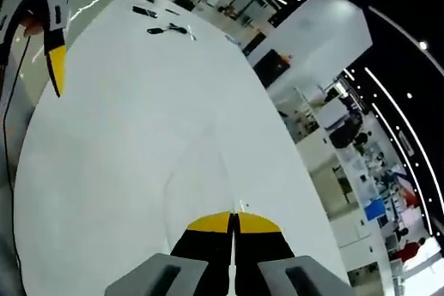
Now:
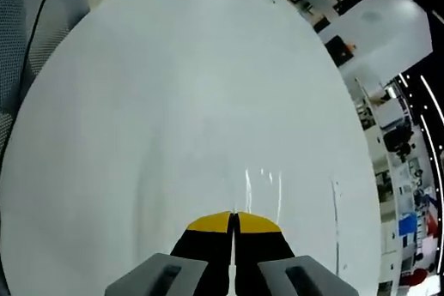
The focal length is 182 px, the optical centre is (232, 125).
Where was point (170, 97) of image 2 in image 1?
[93, 171]
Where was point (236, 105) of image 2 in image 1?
[138, 166]
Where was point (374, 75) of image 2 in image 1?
[311, 80]
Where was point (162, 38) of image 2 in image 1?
[83, 124]
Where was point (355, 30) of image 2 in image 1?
[289, 41]
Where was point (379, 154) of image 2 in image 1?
[327, 155]
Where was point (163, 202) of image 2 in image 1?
[100, 235]
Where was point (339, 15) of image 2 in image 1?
[274, 28]
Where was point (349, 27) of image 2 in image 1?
[284, 39]
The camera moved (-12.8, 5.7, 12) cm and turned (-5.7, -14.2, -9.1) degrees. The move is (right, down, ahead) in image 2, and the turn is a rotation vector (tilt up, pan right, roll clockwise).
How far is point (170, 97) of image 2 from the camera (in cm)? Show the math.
Match in image 1: (93, 171)
Lens distortion: too large to triangulate
Estimated depth ≈ 21.6 cm
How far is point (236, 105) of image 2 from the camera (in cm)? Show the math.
Match in image 1: (138, 166)
Lens distortion: too large to triangulate
Estimated depth ≈ 28.1 cm
